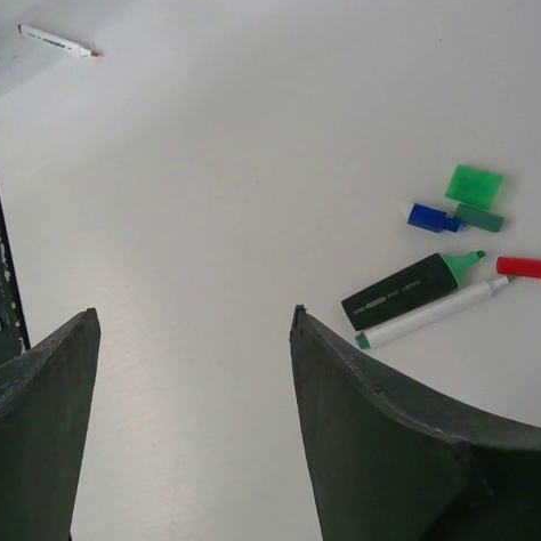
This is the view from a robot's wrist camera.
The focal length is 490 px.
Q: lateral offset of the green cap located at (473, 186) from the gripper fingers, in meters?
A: 0.192 meters right, roughly.
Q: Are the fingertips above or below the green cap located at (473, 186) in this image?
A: In the image, the fingertips are below the green cap located at (473, 186).
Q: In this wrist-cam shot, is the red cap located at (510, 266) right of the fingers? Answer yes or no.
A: Yes
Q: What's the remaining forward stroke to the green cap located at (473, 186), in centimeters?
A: Approximately 17.7 centimeters.
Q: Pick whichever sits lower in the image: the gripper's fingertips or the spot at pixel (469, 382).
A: In the image, the spot at pixel (469, 382) appears lower than the gripper's fingertips.
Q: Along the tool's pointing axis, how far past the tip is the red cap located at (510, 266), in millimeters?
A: I'd say 121 millimeters.
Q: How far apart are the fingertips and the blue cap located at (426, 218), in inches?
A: It measures 10.1 inches.
